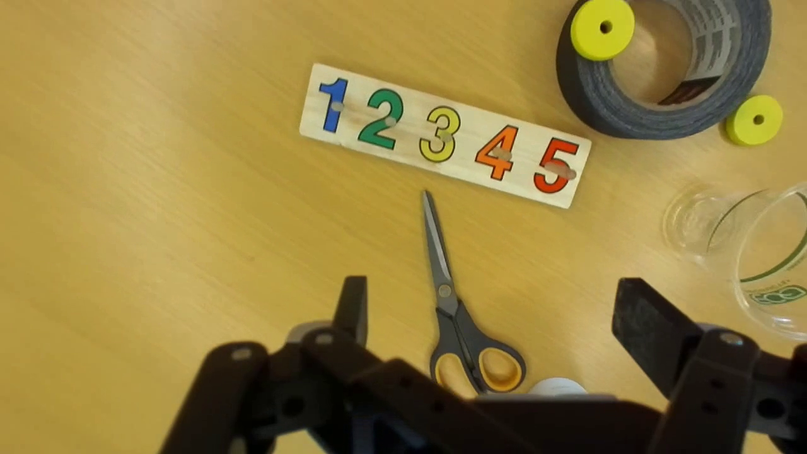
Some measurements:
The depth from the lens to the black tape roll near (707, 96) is 29.7 cm.
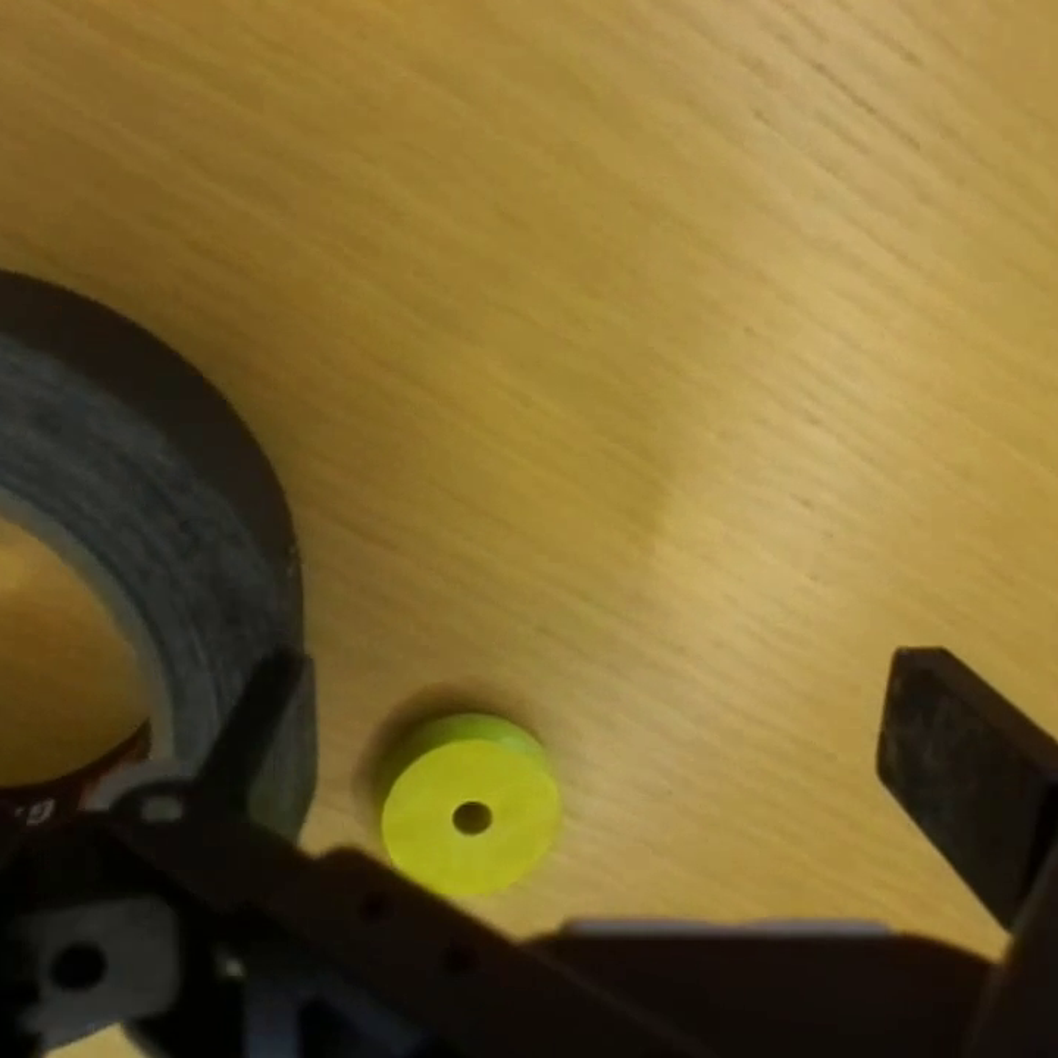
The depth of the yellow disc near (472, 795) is 20.6 cm.
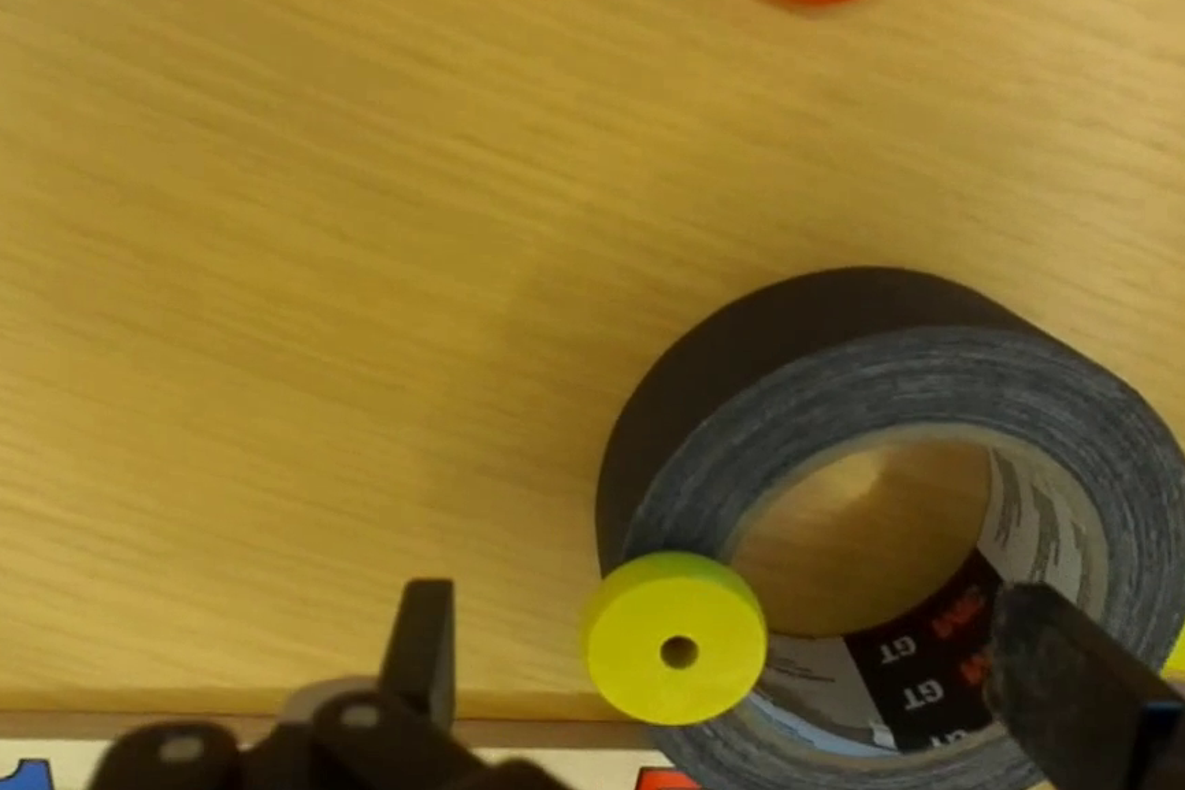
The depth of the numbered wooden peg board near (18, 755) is 26.8 cm.
